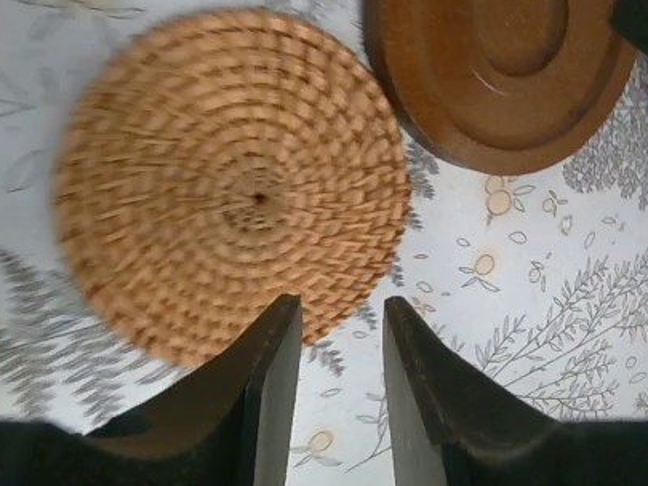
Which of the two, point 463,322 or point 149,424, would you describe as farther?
point 463,322

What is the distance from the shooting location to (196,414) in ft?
0.256

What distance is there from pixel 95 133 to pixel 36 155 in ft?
0.054

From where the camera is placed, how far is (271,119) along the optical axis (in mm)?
180

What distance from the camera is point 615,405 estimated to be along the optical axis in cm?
28.6

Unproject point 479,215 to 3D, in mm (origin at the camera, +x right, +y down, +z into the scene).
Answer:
(57, -10, 226)

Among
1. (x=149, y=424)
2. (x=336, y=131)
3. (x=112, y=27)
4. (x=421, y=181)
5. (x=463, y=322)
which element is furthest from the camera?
(x=463, y=322)

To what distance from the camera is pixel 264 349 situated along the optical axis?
10.6 cm

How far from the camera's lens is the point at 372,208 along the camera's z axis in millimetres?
201

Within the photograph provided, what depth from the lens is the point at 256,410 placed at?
0.084 m

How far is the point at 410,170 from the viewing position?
0.687ft

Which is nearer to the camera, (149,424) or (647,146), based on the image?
(149,424)

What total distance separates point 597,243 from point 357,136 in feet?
0.411

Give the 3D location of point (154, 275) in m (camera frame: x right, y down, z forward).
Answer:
(-0.048, 0.009, 0.179)

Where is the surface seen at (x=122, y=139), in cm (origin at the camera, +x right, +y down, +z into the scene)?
(-5.3, -2.7, 16.5)

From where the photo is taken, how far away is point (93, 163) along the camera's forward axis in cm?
16.4

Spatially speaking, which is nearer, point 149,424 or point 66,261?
point 149,424

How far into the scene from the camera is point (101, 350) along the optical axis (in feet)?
0.602

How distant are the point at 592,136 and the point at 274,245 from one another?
13.7 centimetres

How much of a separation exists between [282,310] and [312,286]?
0.232 ft

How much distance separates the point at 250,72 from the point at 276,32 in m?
0.014

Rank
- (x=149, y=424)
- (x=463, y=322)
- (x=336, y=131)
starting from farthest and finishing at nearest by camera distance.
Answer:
(x=463, y=322) > (x=336, y=131) > (x=149, y=424)

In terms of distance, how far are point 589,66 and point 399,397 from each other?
0.549ft
